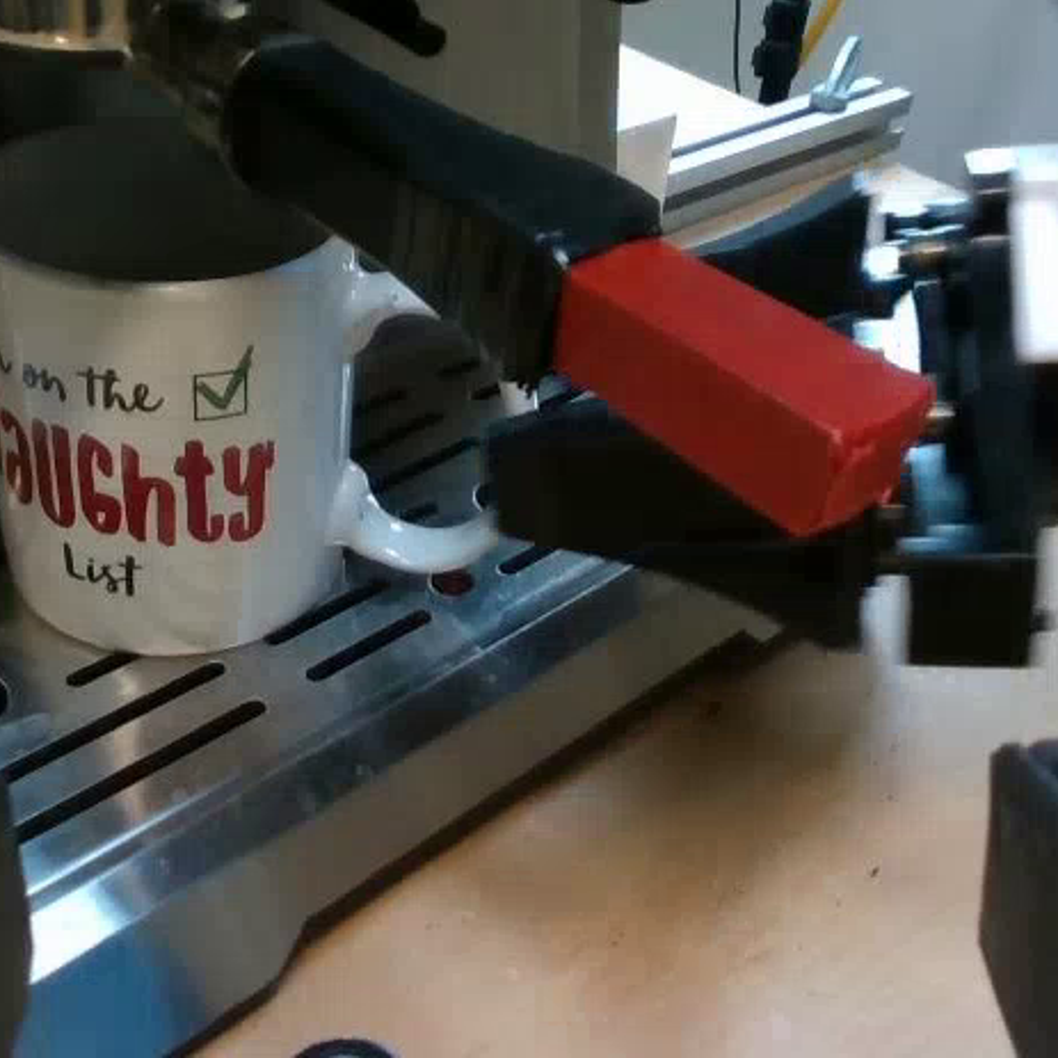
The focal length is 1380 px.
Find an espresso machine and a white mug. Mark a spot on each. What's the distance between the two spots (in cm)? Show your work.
Espresso machine: at (204, 805), depth: about 28.4 cm
White mug: at (170, 327), depth: about 26.2 cm
Difference across the image: about 9.4 cm
Depth difference = 28.4 - 26.2 = 2.2 cm
Distance = sqrt(difference across the image^2 + depth difference^2) = sqrt(9.4^2 + 2.2^2) = 9.7 cm
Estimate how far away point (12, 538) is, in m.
0.310
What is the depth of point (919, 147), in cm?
144.4
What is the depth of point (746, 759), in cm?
38.3
